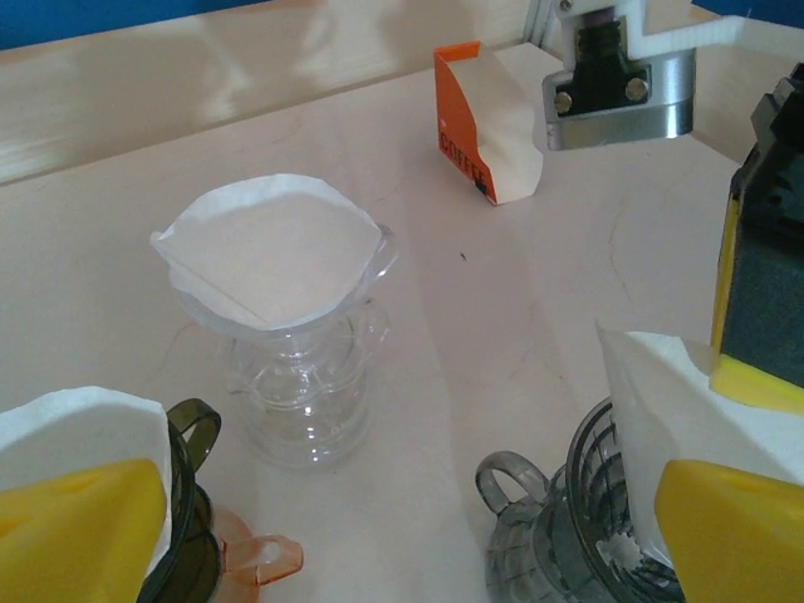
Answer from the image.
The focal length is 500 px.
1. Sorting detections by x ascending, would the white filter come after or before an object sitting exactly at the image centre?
before
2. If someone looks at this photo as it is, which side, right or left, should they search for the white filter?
left
